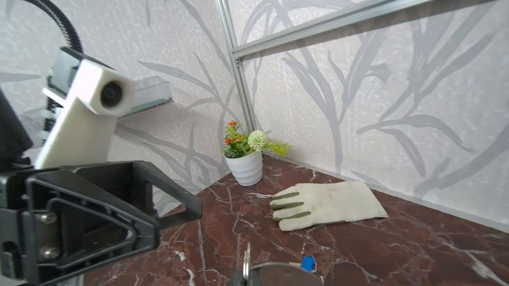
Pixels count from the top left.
Question: 19cm of clearance, enough for the ribbed white plant pot? (Y/N)
Answer: Y

Question: How far is the ribbed white plant pot from me, looking through this camera?
Answer: 65cm

Question: Give me the depth of the pale canvas glove.
Answer: 51cm

